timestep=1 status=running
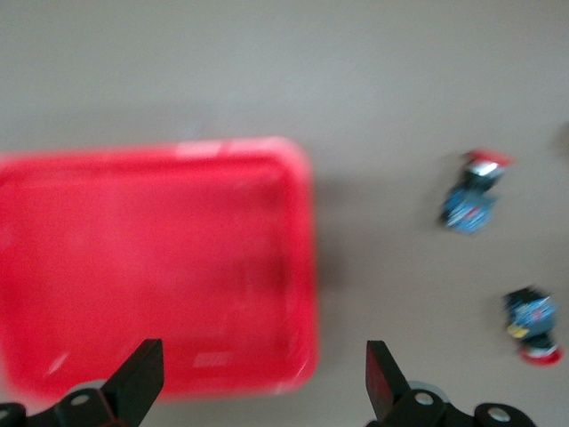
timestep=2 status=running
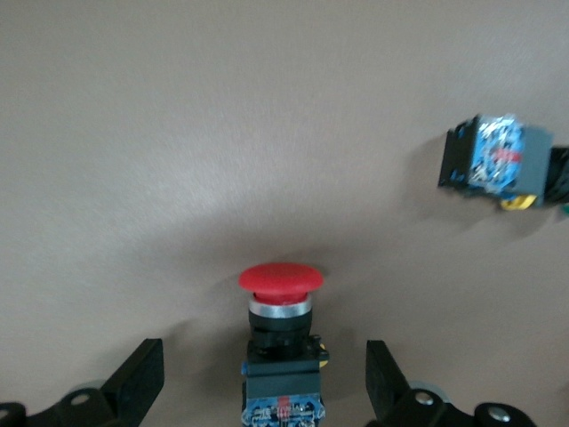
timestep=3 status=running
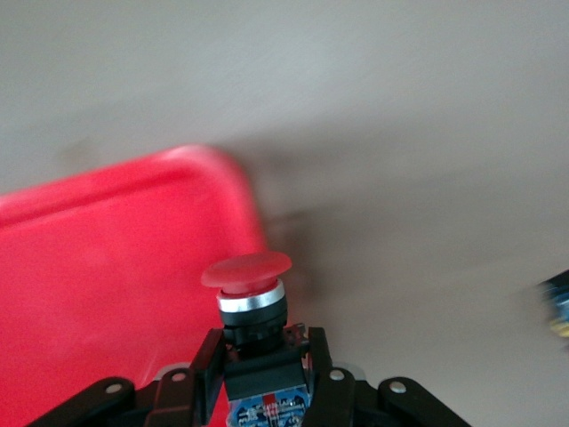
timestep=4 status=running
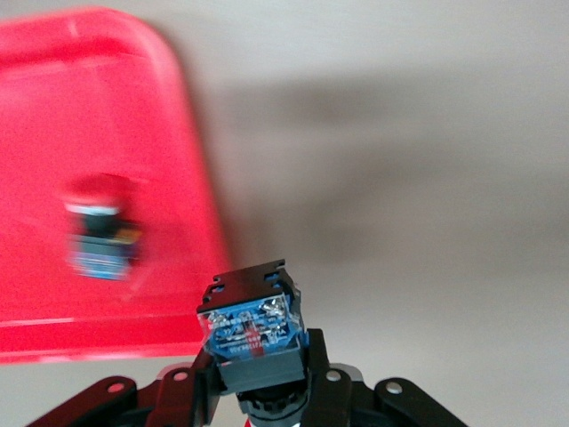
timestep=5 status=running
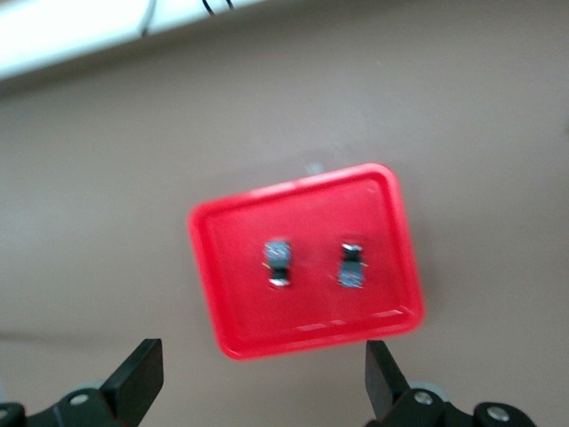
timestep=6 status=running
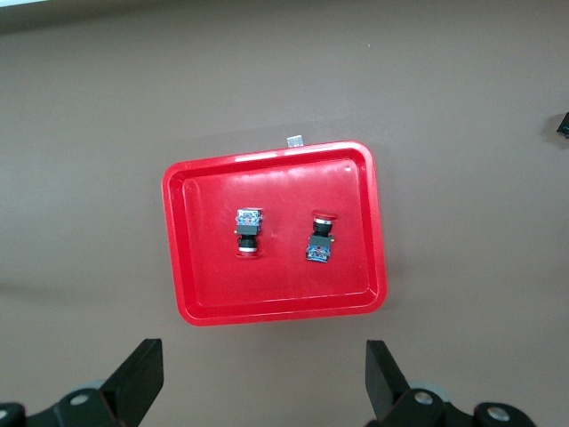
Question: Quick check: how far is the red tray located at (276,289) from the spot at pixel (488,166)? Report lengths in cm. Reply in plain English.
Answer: Just about 39.0 centimeters.

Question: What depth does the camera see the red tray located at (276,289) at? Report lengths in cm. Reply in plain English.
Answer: The depth is 57.9 centimeters.

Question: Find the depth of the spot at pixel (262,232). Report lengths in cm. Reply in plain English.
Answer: Depth: 57.3 centimeters.

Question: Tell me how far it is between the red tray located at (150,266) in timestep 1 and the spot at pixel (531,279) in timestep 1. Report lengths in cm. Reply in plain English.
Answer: Around 43.3 centimeters.

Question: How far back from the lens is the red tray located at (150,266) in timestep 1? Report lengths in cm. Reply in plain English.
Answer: The camera is 37.7 centimeters from the red tray located at (150,266) in timestep 1.

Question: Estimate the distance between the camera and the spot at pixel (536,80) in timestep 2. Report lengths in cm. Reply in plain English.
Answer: 19.3 centimeters.

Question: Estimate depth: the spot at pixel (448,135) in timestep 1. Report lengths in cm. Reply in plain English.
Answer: I'd estimate 35.2 centimeters.

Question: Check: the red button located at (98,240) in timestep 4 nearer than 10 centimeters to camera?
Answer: no

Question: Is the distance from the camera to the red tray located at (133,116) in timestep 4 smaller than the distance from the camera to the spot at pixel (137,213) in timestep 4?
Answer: yes

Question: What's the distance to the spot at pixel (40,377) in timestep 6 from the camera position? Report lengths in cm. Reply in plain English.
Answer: I'd estimate 64.2 centimeters.

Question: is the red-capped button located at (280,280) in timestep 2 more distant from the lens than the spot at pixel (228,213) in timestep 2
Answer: no

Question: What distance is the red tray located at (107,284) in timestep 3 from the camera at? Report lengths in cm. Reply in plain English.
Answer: Roughly 28.9 centimeters.

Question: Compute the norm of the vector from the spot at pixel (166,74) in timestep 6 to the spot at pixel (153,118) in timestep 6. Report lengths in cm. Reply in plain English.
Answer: Just about 7.4 centimeters.

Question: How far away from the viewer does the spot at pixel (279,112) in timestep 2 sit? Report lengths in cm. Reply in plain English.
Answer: Roughly 18.2 centimeters.

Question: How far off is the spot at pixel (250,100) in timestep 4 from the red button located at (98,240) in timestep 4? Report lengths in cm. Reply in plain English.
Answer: I get 16.4 centimeters.

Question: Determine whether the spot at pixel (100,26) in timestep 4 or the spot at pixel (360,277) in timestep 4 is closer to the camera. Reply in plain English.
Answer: The spot at pixel (100,26) in timestep 4, it seems.

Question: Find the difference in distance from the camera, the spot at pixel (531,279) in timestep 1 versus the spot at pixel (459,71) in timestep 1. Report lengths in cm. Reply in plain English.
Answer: Just about 5.9 centimeters.

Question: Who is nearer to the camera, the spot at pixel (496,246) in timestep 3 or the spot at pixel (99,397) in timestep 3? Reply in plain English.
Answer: The spot at pixel (99,397) in timestep 3 is nearer the lens.

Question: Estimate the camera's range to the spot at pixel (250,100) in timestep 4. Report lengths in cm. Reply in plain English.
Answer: Around 23.6 centimeters.

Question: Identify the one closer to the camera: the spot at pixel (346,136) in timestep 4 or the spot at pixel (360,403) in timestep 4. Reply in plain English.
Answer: The closer one is the spot at pixel (360,403) in timestep 4.

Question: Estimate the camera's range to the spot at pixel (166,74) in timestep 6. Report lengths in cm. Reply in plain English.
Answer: Around 56.3 centimeters.

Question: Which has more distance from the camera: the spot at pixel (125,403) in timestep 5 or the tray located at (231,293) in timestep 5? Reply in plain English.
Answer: The tray located at (231,293) in timestep 5 is the more distant one.

